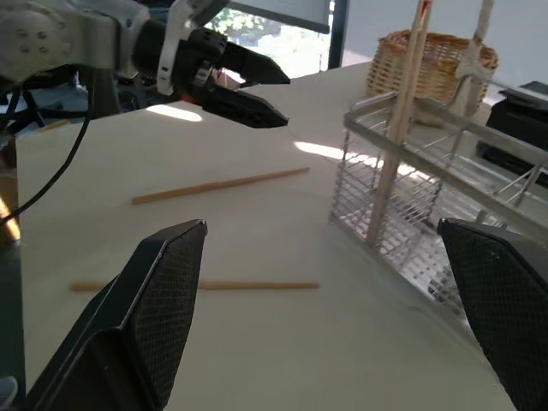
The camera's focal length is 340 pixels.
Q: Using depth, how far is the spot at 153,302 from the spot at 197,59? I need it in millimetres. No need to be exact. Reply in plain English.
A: roughly 271 mm
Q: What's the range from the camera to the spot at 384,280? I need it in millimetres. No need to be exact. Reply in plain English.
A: I'd estimate 328 mm.
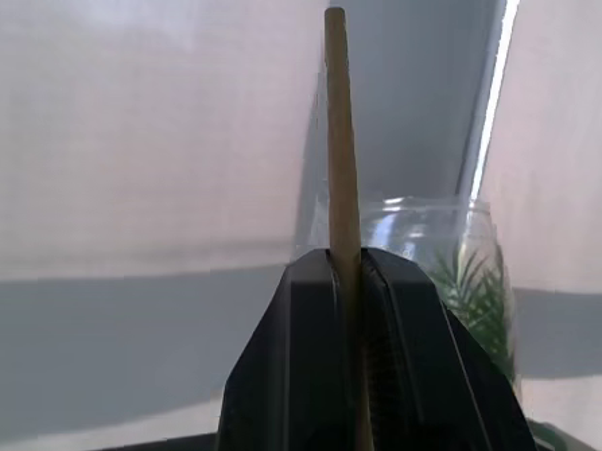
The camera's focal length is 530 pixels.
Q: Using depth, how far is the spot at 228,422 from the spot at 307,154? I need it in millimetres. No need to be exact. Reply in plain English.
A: roughly 665 mm
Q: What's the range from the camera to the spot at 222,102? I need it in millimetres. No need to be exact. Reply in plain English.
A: I'd estimate 658 mm.
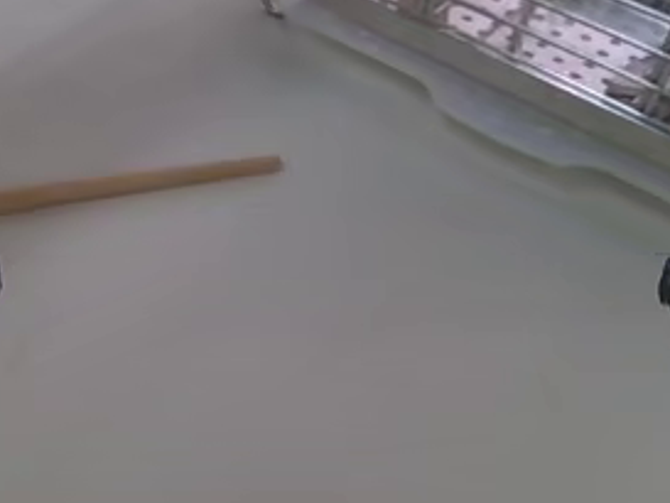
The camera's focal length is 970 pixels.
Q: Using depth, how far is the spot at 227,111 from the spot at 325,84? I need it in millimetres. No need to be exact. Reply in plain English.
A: roughly 38 mm
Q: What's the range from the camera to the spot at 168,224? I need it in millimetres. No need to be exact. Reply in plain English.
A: I'd estimate 270 mm.
